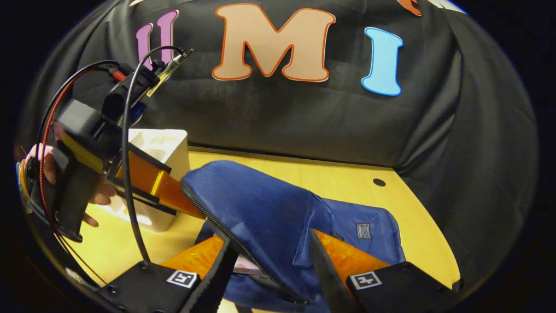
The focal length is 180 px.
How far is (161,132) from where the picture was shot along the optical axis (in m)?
0.36

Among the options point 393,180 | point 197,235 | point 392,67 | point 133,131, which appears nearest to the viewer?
point 197,235

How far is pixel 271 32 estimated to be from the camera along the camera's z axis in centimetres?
37.7

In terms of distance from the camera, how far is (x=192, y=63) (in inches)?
17.16

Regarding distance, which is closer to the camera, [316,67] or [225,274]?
[225,274]

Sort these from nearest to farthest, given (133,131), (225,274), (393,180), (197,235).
1. (225,274)
2. (197,235)
3. (133,131)
4. (393,180)

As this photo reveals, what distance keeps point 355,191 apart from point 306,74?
437 mm

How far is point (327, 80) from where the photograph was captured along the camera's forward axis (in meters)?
0.48

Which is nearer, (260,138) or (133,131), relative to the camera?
(133,131)

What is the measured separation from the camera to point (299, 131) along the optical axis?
0.58 meters

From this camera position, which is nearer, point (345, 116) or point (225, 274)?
point (225, 274)

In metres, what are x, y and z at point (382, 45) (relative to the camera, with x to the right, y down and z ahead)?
(0.348, -0.425, 0.393)

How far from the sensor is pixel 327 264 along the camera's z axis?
0.08 meters

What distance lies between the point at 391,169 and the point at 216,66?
0.82 metres

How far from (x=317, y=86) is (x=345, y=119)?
0.15 meters

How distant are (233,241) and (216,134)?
0.54 meters

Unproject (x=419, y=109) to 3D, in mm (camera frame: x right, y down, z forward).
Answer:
(551, -212, 494)

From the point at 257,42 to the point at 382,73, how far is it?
414 mm

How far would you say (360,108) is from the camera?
52.3cm

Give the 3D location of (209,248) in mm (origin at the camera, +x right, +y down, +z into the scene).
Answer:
(-49, 74, 101)

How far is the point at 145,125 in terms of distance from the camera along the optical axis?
55.2cm

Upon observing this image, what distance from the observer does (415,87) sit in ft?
1.49

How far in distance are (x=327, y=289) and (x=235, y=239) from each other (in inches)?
3.04
